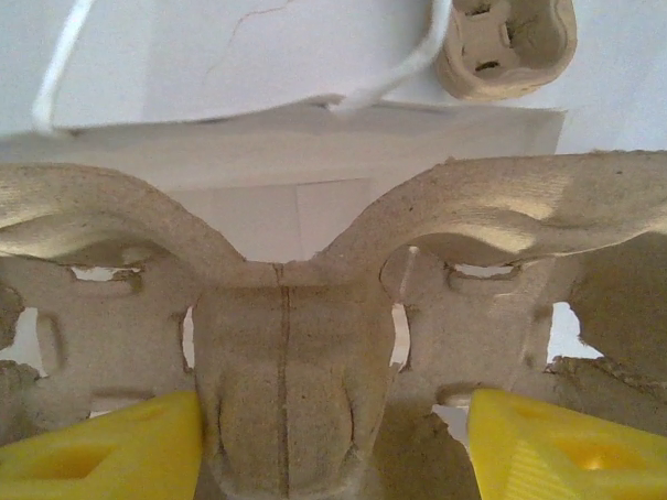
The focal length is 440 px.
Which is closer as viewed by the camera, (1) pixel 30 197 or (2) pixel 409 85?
(1) pixel 30 197

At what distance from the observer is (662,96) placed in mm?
428

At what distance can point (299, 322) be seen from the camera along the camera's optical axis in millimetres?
78

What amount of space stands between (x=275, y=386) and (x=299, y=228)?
31.6 centimetres

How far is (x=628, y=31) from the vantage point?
0.417 m

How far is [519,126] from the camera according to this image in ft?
1.346

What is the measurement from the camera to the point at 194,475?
87 mm

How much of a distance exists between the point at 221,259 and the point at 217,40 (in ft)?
1.165

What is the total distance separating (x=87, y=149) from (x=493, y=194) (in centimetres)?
37.8

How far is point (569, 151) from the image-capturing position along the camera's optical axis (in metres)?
0.421

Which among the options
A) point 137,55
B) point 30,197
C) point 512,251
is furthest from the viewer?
point 137,55

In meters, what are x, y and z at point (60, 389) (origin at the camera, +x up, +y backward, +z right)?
(-0.035, -0.108, -0.069)

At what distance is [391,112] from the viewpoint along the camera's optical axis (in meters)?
0.393

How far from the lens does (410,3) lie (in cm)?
38.7

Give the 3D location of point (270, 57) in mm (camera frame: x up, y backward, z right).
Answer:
(167, -375, -55)

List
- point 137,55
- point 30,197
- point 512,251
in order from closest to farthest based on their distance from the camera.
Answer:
point 30,197 → point 512,251 → point 137,55

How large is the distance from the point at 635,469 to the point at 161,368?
0.318 feet

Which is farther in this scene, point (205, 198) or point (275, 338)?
point (205, 198)

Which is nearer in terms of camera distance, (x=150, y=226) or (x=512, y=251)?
(x=150, y=226)

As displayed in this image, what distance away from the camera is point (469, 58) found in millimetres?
363

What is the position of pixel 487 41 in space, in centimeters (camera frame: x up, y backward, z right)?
(17.7, -36.7, 13.1)

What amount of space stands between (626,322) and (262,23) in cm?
36.6

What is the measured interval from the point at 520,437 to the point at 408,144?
13.93 inches
